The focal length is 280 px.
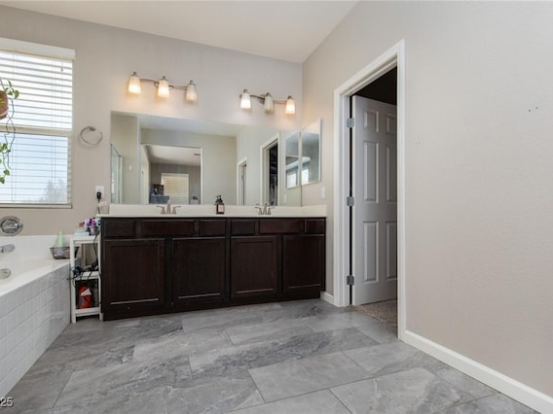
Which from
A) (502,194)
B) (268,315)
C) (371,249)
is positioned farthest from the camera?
(371,249)

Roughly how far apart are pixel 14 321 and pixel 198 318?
3.98ft

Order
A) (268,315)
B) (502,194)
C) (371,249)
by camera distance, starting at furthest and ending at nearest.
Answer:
(371,249)
(268,315)
(502,194)

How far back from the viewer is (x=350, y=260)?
2759 millimetres

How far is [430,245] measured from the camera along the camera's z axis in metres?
1.79

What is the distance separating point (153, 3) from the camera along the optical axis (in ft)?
7.97

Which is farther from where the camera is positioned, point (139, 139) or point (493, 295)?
point (139, 139)

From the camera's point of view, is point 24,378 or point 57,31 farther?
point 57,31

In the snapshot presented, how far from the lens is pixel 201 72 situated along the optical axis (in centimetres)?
305

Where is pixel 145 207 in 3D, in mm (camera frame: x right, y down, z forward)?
(-1296, 5, 2741)

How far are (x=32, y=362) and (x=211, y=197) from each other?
1882 millimetres

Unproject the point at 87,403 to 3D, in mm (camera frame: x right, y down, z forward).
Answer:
(-846, 880, 1232)

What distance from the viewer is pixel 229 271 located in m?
2.57

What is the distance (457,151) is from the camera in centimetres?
164

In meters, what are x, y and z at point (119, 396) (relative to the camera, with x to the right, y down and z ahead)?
(-0.73, 0.89, 1.29)

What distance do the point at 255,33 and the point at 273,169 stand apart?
1416 mm

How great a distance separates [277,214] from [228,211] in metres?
0.57

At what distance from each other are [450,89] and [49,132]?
10.7ft

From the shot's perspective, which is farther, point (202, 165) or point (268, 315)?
point (202, 165)

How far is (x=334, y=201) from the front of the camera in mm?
2785

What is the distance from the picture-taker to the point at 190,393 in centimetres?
133

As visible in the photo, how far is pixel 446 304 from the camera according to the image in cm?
168

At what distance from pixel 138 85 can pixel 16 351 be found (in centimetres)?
236
